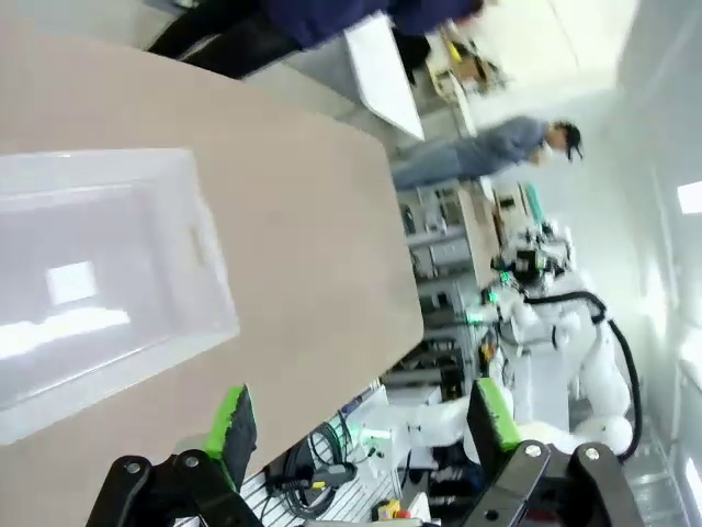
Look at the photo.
Prompt: Which sits further from the lens, the spot at column 393, row 87 or the spot at column 117, row 474? Reply in plain English.
Response: It would be the spot at column 393, row 87.

Prompt: What's the distance from my viewpoint to the spot at column 55, row 112? Reply in plain English.
Response: Close to 316 mm.

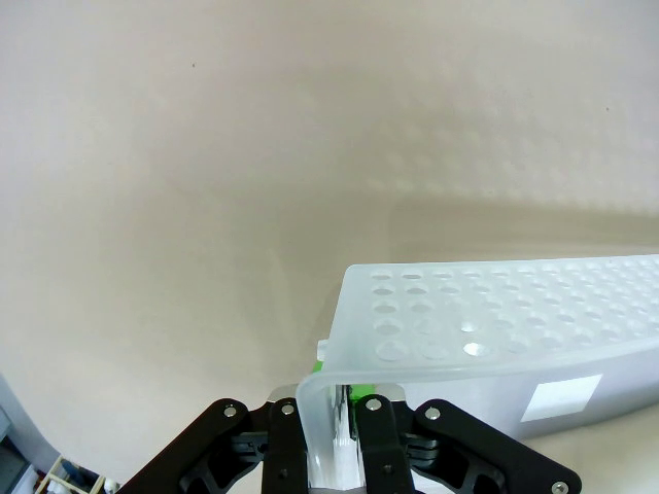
Prompt: Which sits further from the lens, the spot at column 405, row 460 or the spot at column 338, row 253? Reply in plain English.
Response: It would be the spot at column 338, row 253.

Prompt: What's the distance from my viewpoint to the spot at column 283, row 66? Reply in plain English.
Response: Close to 136 mm.

